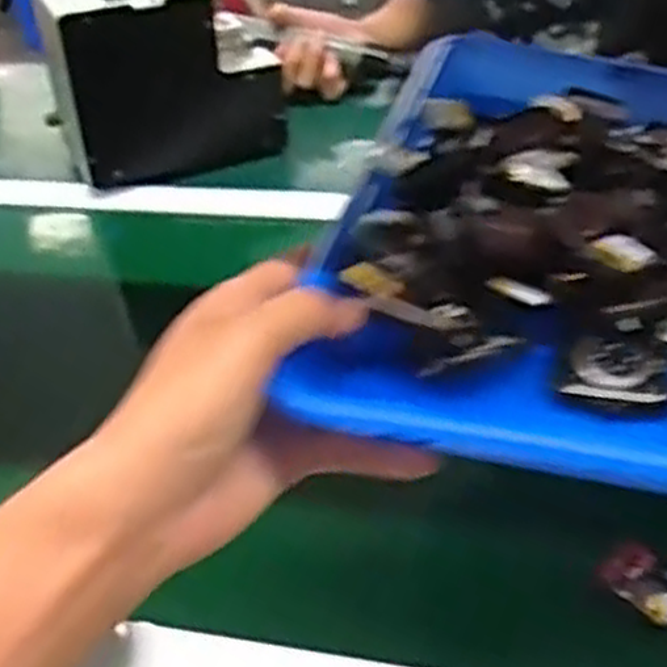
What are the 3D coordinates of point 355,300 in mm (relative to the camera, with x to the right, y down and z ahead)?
(8, -12, 356)

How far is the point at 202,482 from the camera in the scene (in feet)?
1.030

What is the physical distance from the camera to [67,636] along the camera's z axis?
293mm

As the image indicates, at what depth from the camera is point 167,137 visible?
0.836m

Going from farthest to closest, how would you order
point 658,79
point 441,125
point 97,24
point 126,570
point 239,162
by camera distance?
point 239,162
point 97,24
point 658,79
point 441,125
point 126,570

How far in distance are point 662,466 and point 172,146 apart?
1.964ft

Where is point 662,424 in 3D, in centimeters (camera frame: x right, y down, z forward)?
(11.6, 3.3, 34.4)

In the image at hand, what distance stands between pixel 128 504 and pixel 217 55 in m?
0.602

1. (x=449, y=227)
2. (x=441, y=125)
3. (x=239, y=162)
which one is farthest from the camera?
(x=239, y=162)

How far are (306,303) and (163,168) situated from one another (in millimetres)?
544

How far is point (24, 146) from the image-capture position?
49.16 inches

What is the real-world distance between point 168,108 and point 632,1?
44.5 cm

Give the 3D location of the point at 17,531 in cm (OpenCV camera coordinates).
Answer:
(-9.6, 6.0, 29.0)

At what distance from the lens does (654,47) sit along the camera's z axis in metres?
0.956

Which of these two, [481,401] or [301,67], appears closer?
[481,401]

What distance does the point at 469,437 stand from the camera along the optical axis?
1.133 feet

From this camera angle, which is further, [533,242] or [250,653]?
[250,653]

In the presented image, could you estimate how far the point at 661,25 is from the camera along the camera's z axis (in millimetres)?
946

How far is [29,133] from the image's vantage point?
1.253 metres

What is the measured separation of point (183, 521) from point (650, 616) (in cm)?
23.7

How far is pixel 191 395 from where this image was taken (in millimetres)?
311

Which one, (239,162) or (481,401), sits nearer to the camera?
(481,401)

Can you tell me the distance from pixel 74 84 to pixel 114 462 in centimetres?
54.9
